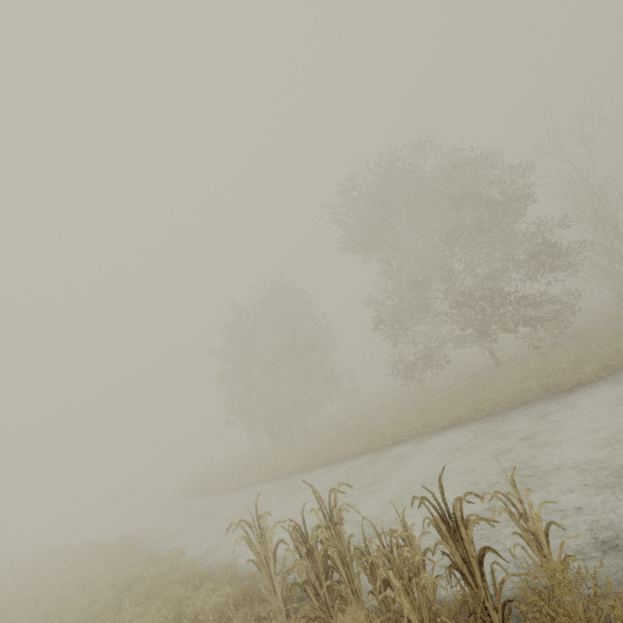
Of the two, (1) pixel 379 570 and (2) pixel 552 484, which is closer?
(1) pixel 379 570

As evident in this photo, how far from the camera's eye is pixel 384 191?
21.9 meters

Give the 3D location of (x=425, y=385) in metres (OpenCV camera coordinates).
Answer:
(10.29, 6.70, 28.02)

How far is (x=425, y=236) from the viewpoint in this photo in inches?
906

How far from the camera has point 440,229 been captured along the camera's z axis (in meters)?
20.6

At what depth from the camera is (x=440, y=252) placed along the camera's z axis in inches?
834

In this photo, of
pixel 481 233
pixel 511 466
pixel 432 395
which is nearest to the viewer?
pixel 511 466

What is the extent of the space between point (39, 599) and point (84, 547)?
868cm

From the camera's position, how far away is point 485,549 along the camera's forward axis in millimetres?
3436

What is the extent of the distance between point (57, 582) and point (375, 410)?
19.8m

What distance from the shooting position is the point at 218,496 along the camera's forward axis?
2006 cm

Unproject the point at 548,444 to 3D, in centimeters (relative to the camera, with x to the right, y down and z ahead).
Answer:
(627, 352, 824)

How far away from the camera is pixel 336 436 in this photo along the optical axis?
21.3 metres

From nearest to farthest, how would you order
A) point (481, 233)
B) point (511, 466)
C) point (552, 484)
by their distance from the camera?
point (552, 484) < point (511, 466) < point (481, 233)

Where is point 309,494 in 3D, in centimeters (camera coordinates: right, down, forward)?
(-10, 744, 1270)

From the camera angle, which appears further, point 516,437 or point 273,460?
point 273,460

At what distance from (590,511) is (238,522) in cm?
609

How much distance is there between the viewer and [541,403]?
37.4 feet

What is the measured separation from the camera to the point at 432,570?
4.39 metres

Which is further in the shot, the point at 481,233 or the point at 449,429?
the point at 481,233

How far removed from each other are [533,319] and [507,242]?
6.94 metres

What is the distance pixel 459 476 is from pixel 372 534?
303cm
